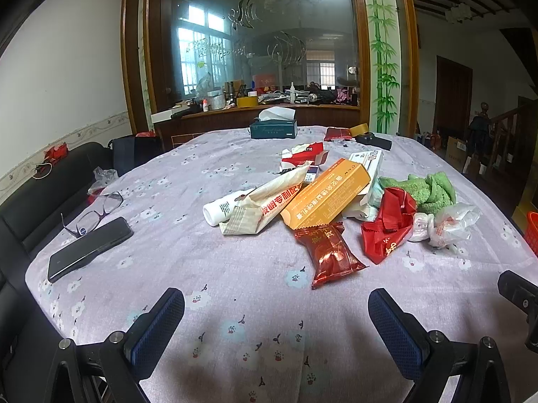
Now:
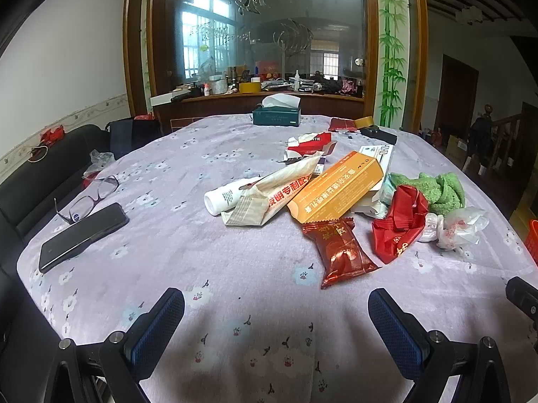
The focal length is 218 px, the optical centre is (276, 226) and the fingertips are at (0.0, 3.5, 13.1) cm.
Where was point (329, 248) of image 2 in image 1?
[318, 250]
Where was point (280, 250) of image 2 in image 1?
[274, 256]
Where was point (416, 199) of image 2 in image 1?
[404, 199]
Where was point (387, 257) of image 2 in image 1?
[377, 257]
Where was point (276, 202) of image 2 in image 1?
[269, 211]
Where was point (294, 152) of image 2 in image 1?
[288, 163]
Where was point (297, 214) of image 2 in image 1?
[289, 222]
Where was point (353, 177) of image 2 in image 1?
[340, 183]
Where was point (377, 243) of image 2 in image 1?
[366, 245]
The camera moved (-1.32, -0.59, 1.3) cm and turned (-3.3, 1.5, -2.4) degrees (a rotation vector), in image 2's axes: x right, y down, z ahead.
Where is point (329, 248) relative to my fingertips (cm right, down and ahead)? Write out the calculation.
Match in image 1: (318, 250)
Lens distortion: small
Without the rotation = (318, 250) rotated by (3.3, -1.5, 2.4) degrees = (311, 239)
Shift in x = 311 - 329 = -18 px
Pixels from centre = 311 - 276 = 35 px
Depth = (focal length * move right - pixels from centre * move ahead) / shift = (218 * (-1.32) - 35 * 1.3) / (-18) = (-287.76 - 45.5) / (-18) = -333.26 / (-18) = 18.5 cm
Right of the camera = (x - centre x) * depth / focal length = (329 - 276) * 18.5 / 218 = 4.5 cm
Down from the camera = (y - centre y) * depth / focal length = (248 - 226) * 18.5 / 218 = 1.9 cm
From the fingertips = (right, down, depth) - fingertips = (4.5, 1.9, 18.5) - (0.0, 3.5, 13.1) = (4.5, -1.6, 5.4) cm
Between the fingers? no
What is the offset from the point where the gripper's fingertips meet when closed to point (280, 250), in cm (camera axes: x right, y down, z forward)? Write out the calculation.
Match in image 1: (274, 256)
Lens distortion: small
Without the rotation = (274, 256) rotated by (3.3, -1.5, 2.4) degrees = (267, 243)
Shift in x = 267 - 280 = -13 px
Pixels from centre = 267 - 276 = -9 px
Depth = (focal length * move right - pixels from centre * move ahead) / shift = (218 * (-1.32) - (-9) * 1.3) / (-13) = (-287.76 - (-11.7)) / (-13) = -276.06 / (-13) = 21.2 cm
Right of the camera = (x - centre x) * depth / focal length = (280 - 276) * 21.2 / 218 = 0.4 cm
Down from the camera = (y - centre y) * depth / focal length = (250 - 226) * 21.2 / 218 = 2.3 cm
From the fingertips = (right, down, depth) - fingertips = (0.4, 2.3, 21.2) - (0.0, 3.5, 13.1) = (0.4, -1.2, 8.1) cm
Between the fingers? no
